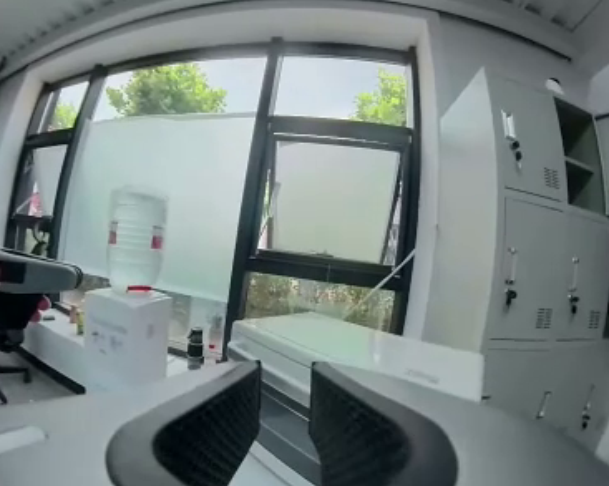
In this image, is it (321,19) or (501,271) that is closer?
(501,271)

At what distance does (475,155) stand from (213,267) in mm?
1402

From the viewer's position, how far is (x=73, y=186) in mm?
1549

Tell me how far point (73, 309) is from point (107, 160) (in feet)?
3.763

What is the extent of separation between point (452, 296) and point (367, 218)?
0.772 meters

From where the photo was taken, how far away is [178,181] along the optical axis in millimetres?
1488

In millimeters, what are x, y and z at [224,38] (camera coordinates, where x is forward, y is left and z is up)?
(1423, 531, 1436)

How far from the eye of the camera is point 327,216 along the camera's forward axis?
1.531m

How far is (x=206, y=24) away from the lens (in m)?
1.268

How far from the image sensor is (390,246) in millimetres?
1523

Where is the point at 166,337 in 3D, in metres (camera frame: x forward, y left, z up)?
(1.054, 0.648, -0.454)

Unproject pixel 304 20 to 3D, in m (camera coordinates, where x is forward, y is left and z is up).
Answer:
(1.259, -0.026, 1.373)

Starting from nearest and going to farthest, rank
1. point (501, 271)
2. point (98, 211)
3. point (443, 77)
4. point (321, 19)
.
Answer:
point (501, 271) < point (443, 77) < point (321, 19) < point (98, 211)

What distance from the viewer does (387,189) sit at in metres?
1.491

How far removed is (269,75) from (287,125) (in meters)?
0.388

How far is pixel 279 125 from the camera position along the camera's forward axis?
55.66 inches

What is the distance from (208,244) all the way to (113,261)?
1.995 ft

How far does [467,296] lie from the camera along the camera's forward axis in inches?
29.48

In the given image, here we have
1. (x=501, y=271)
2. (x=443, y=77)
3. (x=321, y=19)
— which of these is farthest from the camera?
(x=321, y=19)

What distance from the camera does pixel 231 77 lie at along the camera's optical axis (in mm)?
1514

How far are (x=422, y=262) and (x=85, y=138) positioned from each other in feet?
8.522

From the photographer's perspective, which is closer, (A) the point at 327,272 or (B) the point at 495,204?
(B) the point at 495,204

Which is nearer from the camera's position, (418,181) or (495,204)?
(495,204)
